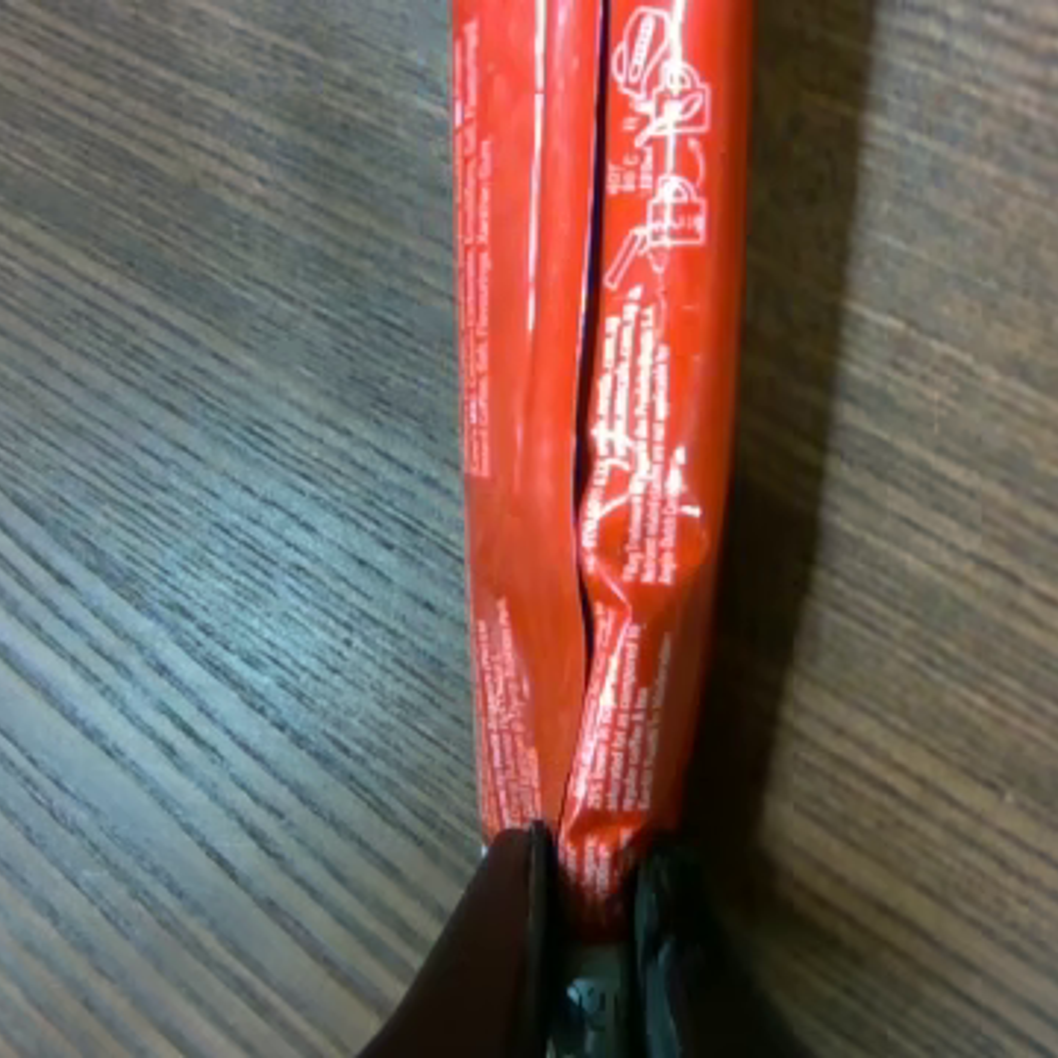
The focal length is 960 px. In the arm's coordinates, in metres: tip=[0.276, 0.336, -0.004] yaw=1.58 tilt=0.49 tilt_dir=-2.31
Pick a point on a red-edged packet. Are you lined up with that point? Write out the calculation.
Red-edged packet: pixel (601, 86)
Spot straight below the gripper: (594, 876)
Gap right in the picture ≈ 0.004 m
Gap up in the picture ≈ 0.072 m
Picture right, in the arm's axes = (cos(yaw), sin(yaw)) = (cos(1.58), sin(1.58)) = (-0.009, 1.000)
Picture up, in the arm's axes = (-sin(yaw), cos(yaw)) = (-1.000, -0.009)
Move = gap right * picture right + gap up * picture up = 0.004 * (-0.009, 1.000) + 0.072 * (-1.000, -0.009) = (-0.072, 0.003) m
Goal = tip + move = (0.276, 0.336) + (-0.072, 0.003) = (0.204, 0.339) m
Distance to move = sqrt((-0.072)^2 + 0.003^2) = 0.072 m
Lined up (within 0.02 m)? 0.072 >= 0.02, so no
